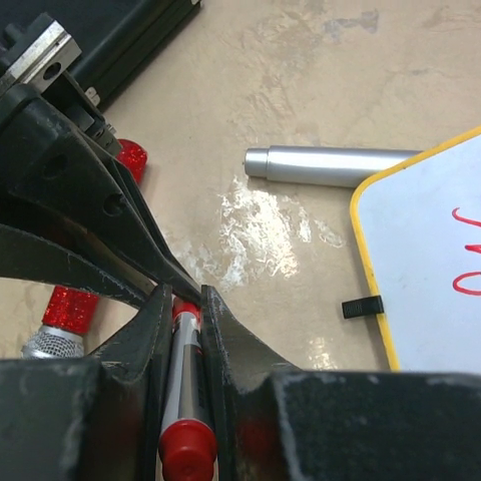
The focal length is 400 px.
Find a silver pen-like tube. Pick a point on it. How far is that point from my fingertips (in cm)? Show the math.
Where the fingertips would meet: pixel (187, 294), depth ≈ 14.9 cm
Silver pen-like tube: pixel (320, 165), depth ≈ 33.1 cm
Forward = object depth − fingertip depth = 33.1 − 14.9 = 18.2 cm
Right of the fingertips ≈ 11.0 cm
Down from the fingertips ≈ -8.6 cm
Total distance = √(forward² + right² + down²) = √(18.2² + 11.0² + (-8.6)²) = 22.9 cm
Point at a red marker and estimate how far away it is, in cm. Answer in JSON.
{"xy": [188, 441], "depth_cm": 7.6}
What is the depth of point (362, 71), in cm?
38.5
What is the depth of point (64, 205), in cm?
11.9
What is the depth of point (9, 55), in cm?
10.1
